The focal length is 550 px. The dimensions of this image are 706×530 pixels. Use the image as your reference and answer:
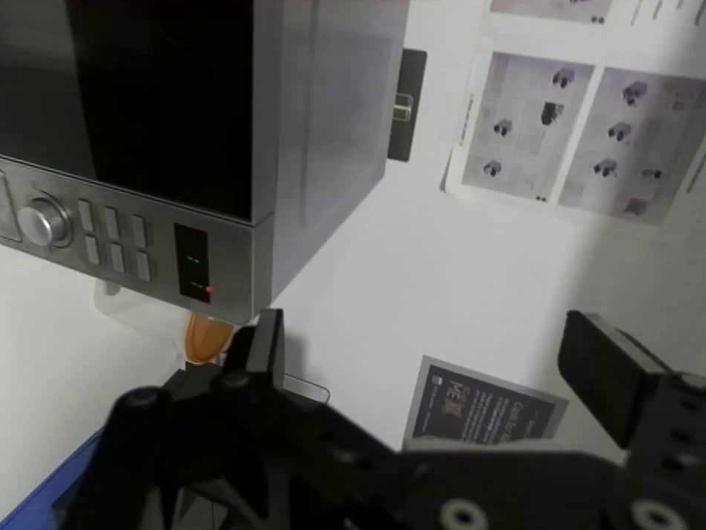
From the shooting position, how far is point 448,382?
3.039 feet

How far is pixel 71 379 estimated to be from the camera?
588 millimetres

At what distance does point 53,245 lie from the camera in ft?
1.239

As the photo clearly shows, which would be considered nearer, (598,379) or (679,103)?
(598,379)

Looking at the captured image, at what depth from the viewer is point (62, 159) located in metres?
0.331

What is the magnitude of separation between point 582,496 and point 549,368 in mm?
811

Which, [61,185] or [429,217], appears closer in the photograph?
[61,185]

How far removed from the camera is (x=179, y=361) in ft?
2.625

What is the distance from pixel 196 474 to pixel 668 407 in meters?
0.096

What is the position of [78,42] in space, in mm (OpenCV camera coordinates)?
(-147, -119, 288)

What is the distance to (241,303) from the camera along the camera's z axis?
1.095 feet

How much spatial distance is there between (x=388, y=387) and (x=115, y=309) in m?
0.518

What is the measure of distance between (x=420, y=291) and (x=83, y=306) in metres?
0.480

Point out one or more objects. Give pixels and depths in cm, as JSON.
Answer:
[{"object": "lit display", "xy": [193, 260], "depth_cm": 32.9}, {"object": "round knob", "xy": [43, 223], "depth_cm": 35.3}, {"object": "dark notice", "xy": [482, 406], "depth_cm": 93.0}]

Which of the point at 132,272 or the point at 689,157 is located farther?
the point at 689,157

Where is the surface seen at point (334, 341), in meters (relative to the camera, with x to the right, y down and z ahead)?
(-0.034, 0.135, 0.956)

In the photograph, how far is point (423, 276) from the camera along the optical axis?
835 millimetres

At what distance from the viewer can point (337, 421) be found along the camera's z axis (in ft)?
0.316
